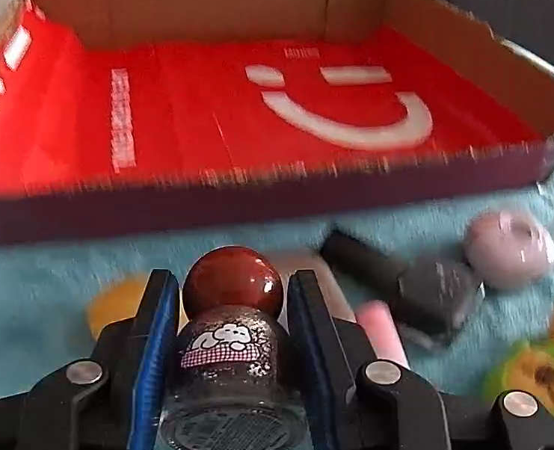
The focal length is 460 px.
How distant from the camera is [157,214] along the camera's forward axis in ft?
0.649

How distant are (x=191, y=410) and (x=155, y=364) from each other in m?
0.012

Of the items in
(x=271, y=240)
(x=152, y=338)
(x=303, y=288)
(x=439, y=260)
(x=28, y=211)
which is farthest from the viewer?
(x=271, y=240)

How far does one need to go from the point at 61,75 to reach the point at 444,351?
0.302 meters

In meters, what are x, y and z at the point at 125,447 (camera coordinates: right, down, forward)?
(-0.023, 0.036, 0.065)

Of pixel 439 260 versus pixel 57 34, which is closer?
pixel 439 260

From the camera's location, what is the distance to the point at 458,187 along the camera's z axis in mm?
252

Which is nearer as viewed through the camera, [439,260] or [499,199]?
[439,260]

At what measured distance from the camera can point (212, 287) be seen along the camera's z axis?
0.111 metres

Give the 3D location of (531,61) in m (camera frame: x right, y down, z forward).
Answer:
(0.182, -0.107, 0.275)

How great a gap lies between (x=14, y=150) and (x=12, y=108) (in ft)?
0.132

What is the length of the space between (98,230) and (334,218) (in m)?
0.119

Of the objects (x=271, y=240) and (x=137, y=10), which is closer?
(x=271, y=240)

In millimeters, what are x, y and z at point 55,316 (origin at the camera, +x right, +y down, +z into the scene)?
(-89, 40, 170)

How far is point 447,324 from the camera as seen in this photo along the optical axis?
17.4 cm

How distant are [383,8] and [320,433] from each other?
0.455 meters

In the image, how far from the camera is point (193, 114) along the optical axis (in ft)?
0.988

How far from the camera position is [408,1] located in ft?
1.299

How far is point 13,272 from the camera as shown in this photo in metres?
0.182

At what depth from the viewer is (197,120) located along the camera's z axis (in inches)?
11.63

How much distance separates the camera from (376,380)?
7.9 centimetres

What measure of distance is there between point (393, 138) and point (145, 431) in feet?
0.904

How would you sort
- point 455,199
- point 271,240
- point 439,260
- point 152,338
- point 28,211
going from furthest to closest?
point 455,199, point 271,240, point 439,260, point 28,211, point 152,338
